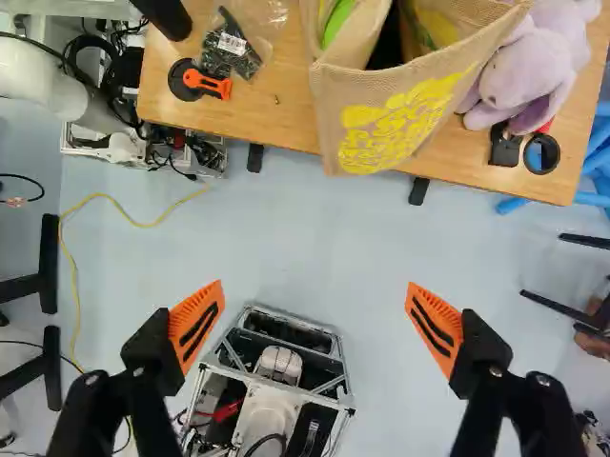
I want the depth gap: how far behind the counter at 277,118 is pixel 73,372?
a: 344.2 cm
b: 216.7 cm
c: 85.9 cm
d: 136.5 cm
c
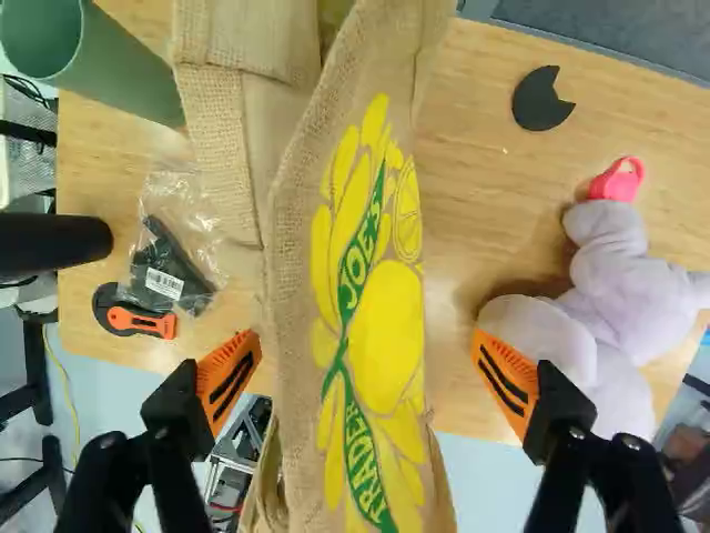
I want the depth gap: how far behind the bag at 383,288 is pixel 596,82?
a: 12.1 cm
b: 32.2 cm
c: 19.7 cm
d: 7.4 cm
d
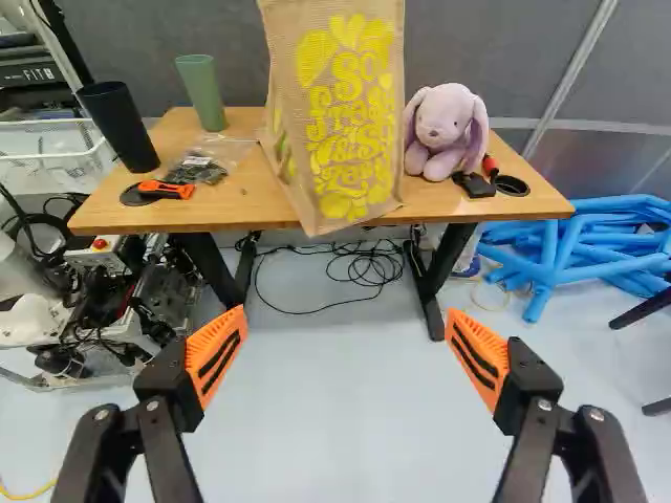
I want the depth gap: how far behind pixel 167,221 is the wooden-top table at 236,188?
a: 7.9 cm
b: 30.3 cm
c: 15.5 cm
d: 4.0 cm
a
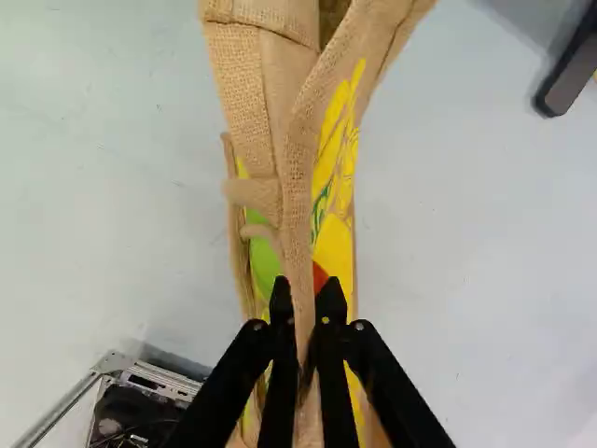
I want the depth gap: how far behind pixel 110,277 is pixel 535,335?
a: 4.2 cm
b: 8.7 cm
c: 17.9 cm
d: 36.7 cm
b
